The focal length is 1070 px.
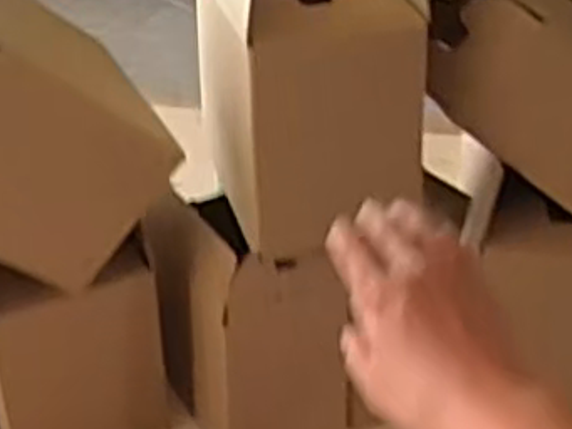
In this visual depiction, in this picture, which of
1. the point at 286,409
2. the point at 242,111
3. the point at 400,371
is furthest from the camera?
the point at 286,409

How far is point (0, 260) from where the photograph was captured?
2.424 ft

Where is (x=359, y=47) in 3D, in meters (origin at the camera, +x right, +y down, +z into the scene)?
(0.051, -0.116, 0.737)

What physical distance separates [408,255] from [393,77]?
26.1 cm

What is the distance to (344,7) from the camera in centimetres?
73.0

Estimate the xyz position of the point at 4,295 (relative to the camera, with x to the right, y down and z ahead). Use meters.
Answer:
(-0.198, 0.057, 0.757)

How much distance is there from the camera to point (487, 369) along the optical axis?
0.46 m

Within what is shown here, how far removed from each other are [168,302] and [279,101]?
253 mm

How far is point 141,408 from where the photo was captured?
0.88 metres

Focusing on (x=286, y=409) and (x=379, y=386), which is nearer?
(x=379, y=386)

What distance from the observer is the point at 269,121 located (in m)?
0.73

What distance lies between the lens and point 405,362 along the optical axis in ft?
1.56

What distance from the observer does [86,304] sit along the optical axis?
2.542ft

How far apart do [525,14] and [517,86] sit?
0.184ft

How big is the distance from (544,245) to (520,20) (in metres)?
0.19

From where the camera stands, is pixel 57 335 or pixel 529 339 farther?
pixel 529 339

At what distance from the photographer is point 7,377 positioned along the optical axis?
2.581ft

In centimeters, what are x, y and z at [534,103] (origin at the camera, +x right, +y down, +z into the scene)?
(18.4, -8.3, 79.6)

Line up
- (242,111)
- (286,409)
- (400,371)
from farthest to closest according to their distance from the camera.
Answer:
(286,409) → (242,111) → (400,371)

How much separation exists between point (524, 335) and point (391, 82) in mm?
259

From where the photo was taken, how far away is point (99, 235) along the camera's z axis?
2.464ft

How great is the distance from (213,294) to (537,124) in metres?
0.27

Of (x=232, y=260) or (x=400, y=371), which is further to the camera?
(x=232, y=260)
